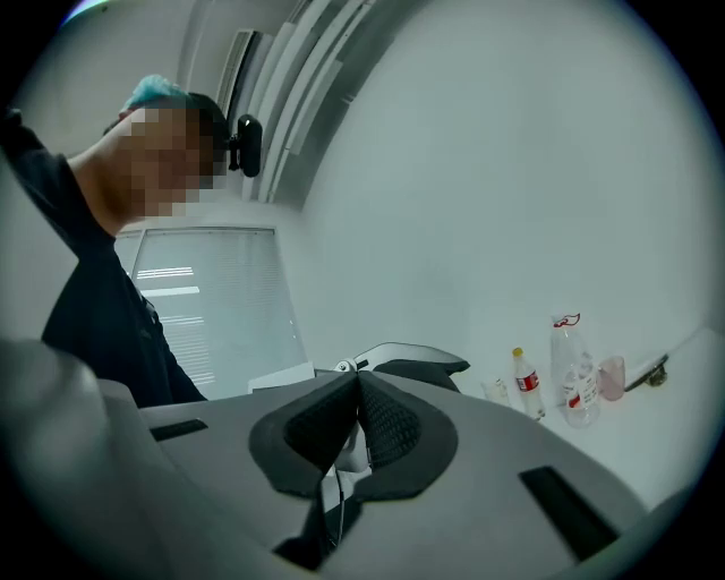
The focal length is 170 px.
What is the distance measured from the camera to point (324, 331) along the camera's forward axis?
1.191 m

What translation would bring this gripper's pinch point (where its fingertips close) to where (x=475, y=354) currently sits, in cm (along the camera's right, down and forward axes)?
(38.5, 17.0, 38.4)

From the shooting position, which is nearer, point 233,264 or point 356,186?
point 356,186

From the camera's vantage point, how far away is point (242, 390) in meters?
0.791

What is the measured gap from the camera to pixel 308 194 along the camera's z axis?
1.484 m

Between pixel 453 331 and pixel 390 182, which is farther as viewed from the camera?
pixel 390 182

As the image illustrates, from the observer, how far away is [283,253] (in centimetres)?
133.9

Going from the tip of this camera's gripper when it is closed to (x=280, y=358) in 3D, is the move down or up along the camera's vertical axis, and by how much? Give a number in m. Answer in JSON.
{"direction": "down", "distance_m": 0.404}

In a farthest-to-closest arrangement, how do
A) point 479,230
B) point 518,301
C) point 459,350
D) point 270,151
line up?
point 270,151 → point 459,350 → point 479,230 → point 518,301

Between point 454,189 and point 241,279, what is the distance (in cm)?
137.1

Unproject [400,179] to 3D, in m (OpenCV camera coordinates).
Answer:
(0.171, -0.485, 0.682)

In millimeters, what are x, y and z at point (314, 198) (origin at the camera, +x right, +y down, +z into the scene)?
(-422, -784, 1379)

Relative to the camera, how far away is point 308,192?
58.29 inches

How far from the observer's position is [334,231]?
3.703ft

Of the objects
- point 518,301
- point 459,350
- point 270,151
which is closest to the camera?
point 518,301

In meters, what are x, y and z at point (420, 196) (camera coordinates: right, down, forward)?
(0.233, -0.363, 0.615)

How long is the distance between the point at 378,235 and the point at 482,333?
60.7 centimetres

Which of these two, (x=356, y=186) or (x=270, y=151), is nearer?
(x=356, y=186)

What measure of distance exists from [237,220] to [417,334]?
1.661m

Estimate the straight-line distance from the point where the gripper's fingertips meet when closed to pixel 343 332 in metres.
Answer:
1.008

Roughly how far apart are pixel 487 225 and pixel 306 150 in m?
1.745

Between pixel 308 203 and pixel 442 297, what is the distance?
1.467m

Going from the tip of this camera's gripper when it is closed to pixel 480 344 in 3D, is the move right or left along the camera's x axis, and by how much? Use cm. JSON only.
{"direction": "right", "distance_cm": 39.5}

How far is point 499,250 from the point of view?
16.73 inches

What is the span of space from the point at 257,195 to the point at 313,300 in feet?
4.095

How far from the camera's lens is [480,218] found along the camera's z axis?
45.5 centimetres

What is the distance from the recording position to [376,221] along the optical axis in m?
0.816
